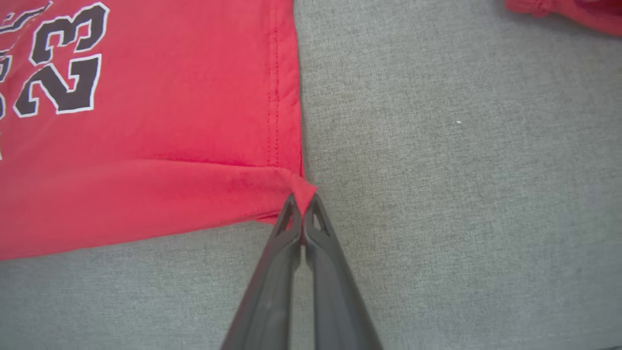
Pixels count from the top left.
Find the real distance, not the image one, between the spot at pixel (147, 95) and the spot at pixel (479, 41). (Unit: meters) Reply in plain English.
Answer:
The distance is about 0.208 metres.
Which is at a greater distance from the camera, the spot at pixel (111, 46) or the spot at pixel (479, 41)? Reply in plain English.
Answer:
The spot at pixel (111, 46) is the farther one.
Hey, which is nearer the camera, the spot at pixel (109, 21) or the spot at pixel (577, 211)? Reply in plain English.
Answer:
I'd say the spot at pixel (577, 211).
